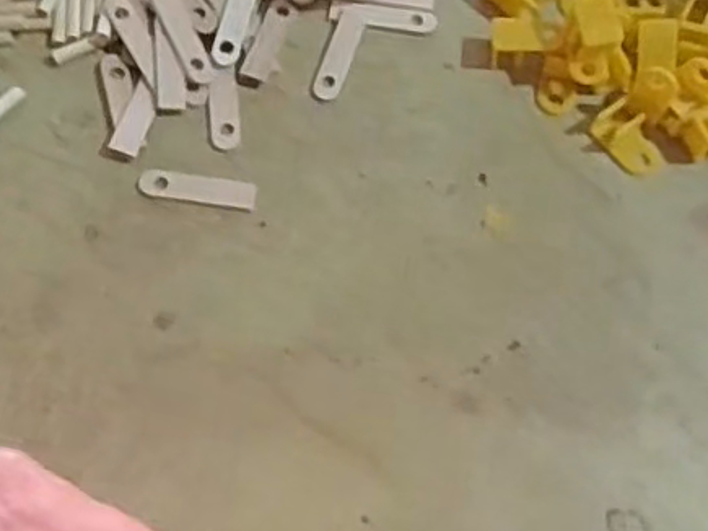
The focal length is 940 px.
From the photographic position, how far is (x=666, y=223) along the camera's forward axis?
1.056ft

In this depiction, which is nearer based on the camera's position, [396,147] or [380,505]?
[380,505]

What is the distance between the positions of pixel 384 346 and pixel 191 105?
0.358 feet

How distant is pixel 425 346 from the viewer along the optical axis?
29.7 cm

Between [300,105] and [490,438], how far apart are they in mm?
132

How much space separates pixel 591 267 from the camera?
0.313 meters

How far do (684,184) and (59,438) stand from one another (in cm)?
22.2

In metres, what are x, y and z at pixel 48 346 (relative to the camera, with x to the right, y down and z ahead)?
(-0.096, 0.025, 0.291)

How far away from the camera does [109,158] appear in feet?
1.037

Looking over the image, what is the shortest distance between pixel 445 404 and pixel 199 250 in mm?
93

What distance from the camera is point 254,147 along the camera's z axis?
32.3 centimetres

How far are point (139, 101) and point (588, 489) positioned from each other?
0.194m

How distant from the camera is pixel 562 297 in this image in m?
0.308

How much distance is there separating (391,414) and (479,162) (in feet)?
0.313

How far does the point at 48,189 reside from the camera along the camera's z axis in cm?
31.1

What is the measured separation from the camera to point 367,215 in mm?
314

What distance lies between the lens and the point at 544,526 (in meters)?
0.277

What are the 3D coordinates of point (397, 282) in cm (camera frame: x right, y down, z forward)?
(1.4, 0.5, 30.5)

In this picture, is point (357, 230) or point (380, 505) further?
point (357, 230)

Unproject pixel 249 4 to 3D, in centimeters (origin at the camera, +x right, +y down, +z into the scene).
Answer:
(-3.8, -9.5, 33.9)

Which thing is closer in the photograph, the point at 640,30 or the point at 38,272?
the point at 38,272
